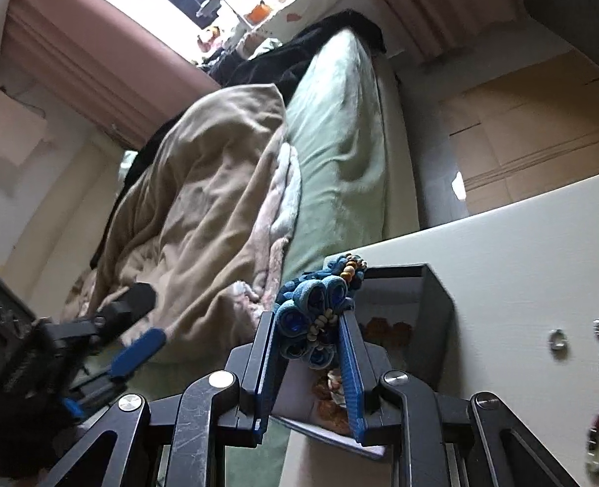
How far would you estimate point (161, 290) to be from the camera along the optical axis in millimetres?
410

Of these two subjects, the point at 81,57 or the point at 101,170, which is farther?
the point at 101,170

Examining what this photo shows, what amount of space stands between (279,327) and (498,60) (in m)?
1.362

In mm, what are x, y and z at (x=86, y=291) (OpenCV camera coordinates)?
(-962, 217, 1121)

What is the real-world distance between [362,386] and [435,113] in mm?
1182

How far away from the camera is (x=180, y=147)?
56.8 cm

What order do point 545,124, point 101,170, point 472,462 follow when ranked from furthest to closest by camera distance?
point 101,170, point 545,124, point 472,462

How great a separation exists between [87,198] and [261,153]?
199.0 cm

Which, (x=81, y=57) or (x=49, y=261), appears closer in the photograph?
(x=81, y=57)

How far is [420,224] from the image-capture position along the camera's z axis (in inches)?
31.71

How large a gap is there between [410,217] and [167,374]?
22.31 inches

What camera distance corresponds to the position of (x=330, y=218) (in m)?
0.389

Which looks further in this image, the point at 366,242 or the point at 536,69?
the point at 536,69

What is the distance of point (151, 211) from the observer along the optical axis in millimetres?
673

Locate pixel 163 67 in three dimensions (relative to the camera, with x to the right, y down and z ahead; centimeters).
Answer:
(-78.4, -101.1, 141.3)

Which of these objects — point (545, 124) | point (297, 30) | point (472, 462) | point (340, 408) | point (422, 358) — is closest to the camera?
point (472, 462)

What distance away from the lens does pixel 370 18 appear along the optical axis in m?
1.112

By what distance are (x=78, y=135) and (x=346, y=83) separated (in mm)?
2266

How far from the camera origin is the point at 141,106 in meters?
1.679

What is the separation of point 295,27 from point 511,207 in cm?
150.0

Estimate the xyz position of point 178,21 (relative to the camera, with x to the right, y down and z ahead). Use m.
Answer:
(-0.918, -1.663, 1.701)

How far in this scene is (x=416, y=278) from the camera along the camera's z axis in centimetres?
17.8

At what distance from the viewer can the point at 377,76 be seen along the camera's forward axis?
868 mm
